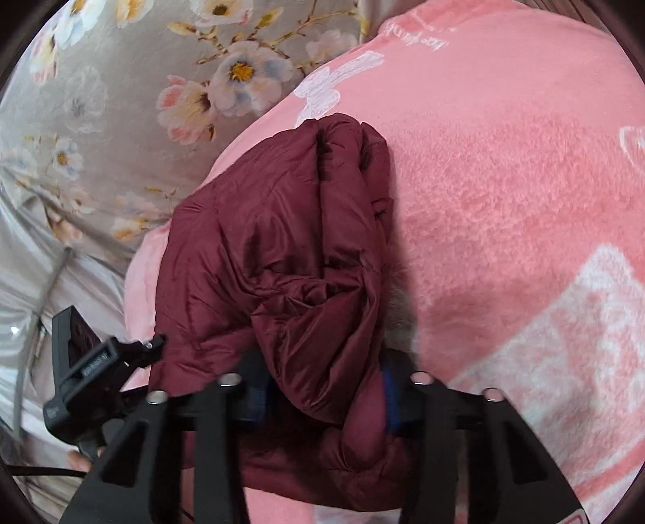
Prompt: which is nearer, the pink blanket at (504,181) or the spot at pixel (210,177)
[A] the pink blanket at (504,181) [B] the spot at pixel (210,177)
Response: [A] the pink blanket at (504,181)

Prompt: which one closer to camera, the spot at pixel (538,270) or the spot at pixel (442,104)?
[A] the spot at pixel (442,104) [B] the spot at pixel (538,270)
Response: [B] the spot at pixel (538,270)

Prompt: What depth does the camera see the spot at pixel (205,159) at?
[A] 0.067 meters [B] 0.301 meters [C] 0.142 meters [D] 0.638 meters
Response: [D] 0.638 meters

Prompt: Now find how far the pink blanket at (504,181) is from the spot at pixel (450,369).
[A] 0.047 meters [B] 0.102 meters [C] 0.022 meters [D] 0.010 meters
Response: [B] 0.102 meters

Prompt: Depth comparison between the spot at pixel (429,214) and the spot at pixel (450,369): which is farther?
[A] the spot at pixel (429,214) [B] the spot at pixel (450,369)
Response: [A] the spot at pixel (429,214)

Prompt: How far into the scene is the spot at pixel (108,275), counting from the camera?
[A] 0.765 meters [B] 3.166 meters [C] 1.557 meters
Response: [A] 0.765 meters

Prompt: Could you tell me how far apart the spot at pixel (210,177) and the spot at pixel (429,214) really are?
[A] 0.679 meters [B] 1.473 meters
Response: [A] 0.679 meters

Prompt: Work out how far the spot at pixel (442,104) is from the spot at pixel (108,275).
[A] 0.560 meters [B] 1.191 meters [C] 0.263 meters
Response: [B] 1.191 meters

